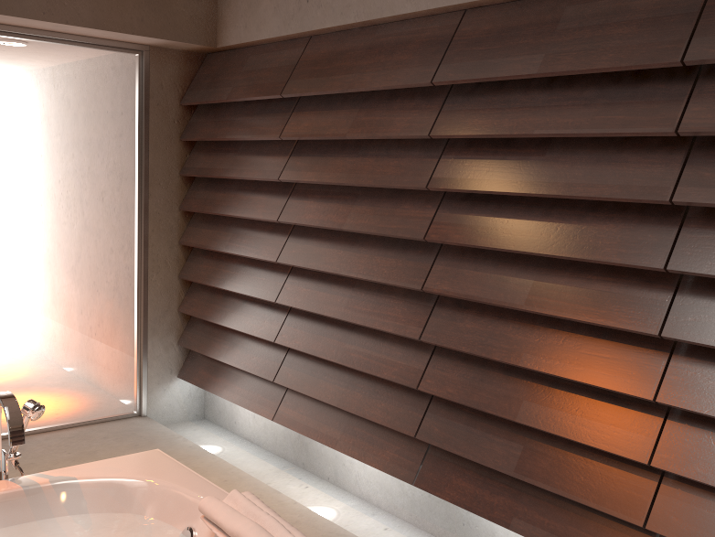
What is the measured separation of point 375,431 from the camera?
3370 mm

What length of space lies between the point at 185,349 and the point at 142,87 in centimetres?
145

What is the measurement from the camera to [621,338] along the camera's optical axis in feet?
8.03

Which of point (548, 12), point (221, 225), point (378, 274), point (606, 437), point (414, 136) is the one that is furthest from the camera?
point (221, 225)

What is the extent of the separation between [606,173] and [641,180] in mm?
127

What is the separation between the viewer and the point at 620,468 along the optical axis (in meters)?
2.46

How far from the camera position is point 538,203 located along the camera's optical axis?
2.68 meters

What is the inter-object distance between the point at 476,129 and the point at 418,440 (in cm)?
124

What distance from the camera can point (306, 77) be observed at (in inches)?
142

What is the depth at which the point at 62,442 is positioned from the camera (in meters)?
4.07

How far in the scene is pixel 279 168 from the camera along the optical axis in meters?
3.77

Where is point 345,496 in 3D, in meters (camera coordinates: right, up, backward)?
(-0.05, -1.03, -3.67)

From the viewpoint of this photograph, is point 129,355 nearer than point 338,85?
No

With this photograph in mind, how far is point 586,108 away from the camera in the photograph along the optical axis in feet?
8.10

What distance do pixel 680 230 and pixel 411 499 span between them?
1.69 m

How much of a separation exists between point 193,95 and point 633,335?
9.25 feet

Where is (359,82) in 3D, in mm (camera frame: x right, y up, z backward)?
(10, 746, -3266)

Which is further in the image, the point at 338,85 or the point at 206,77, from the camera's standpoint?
the point at 206,77

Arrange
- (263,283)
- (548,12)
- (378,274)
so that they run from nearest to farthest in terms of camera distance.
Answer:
(548,12) → (378,274) → (263,283)

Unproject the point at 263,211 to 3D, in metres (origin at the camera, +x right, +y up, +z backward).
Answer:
(-0.44, 0.27, -3.87)

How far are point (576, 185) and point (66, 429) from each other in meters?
3.03

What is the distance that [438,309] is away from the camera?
3043mm

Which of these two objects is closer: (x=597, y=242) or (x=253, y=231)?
(x=597, y=242)
